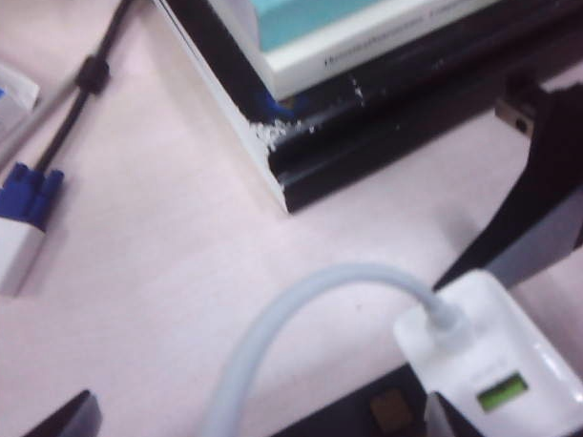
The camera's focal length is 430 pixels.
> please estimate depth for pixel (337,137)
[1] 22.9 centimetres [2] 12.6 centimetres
1
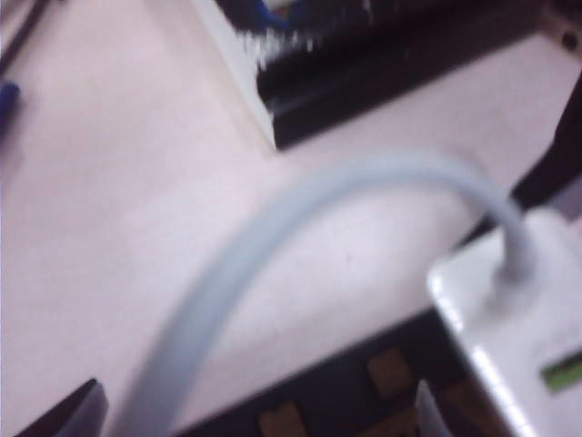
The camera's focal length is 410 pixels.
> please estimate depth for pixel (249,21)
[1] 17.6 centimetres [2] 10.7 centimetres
1
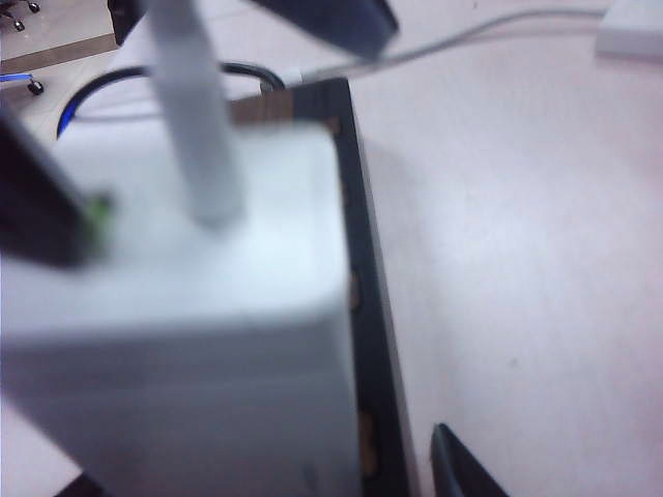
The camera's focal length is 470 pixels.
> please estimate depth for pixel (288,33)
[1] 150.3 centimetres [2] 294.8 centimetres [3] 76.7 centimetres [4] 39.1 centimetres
4
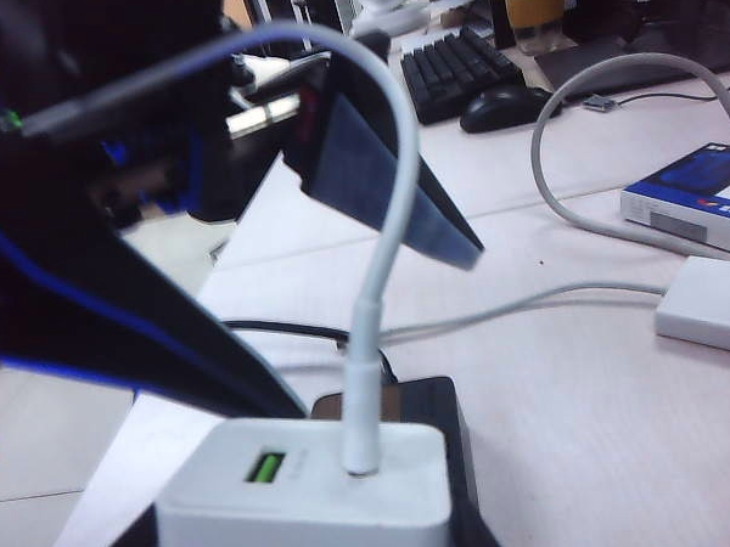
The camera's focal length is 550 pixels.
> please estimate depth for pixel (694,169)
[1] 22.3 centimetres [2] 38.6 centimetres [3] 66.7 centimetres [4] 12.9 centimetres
2
